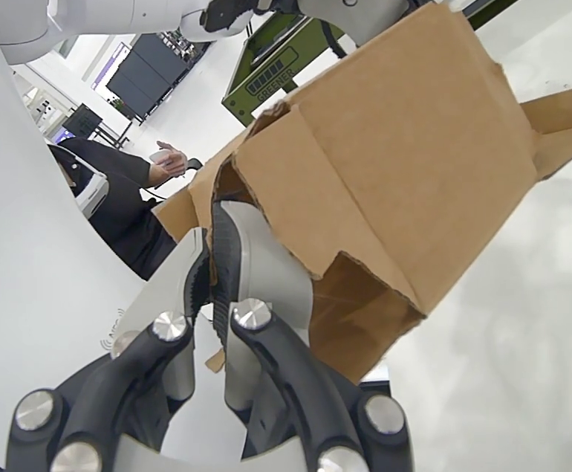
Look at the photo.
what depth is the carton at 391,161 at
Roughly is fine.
About 13 centimetres.
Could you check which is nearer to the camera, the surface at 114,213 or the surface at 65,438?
The surface at 65,438.
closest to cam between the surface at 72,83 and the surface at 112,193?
The surface at 112,193.
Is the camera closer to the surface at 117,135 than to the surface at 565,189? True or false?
False.
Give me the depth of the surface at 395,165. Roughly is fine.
About 13 centimetres.
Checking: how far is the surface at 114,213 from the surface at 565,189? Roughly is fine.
About 99 centimetres.
